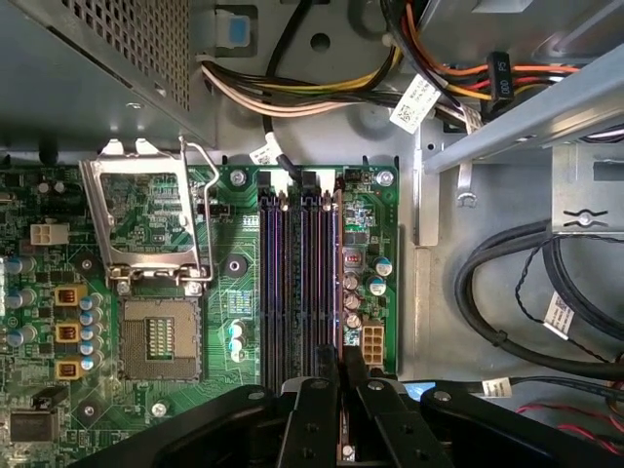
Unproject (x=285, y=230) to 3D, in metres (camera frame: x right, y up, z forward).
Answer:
(-0.013, 0.004, 0.186)

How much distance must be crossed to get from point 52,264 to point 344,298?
148 millimetres

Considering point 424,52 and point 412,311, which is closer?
point 424,52

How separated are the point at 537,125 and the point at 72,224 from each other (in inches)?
7.93

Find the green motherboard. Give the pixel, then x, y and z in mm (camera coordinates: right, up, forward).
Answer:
[147, 224], at (-82, 7, 191)

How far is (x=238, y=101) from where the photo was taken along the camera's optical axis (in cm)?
18.0

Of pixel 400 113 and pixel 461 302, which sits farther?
pixel 461 302

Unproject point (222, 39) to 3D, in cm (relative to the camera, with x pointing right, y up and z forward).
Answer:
(-4.6, 10.2, 19.7)

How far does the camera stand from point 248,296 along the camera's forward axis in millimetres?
192

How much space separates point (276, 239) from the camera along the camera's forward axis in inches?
7.32

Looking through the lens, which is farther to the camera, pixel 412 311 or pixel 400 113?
pixel 412 311

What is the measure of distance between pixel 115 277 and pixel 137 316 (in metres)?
0.022

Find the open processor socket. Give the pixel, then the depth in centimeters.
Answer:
(161,336), 19.2 centimeters

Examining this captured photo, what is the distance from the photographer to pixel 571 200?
0.479 feet

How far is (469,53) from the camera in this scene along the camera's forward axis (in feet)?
0.543

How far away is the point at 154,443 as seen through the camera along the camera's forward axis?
0.266 feet

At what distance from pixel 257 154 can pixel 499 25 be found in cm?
11.8

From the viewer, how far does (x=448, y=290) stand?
8.09 inches

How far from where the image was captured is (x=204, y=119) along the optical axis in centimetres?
17.8
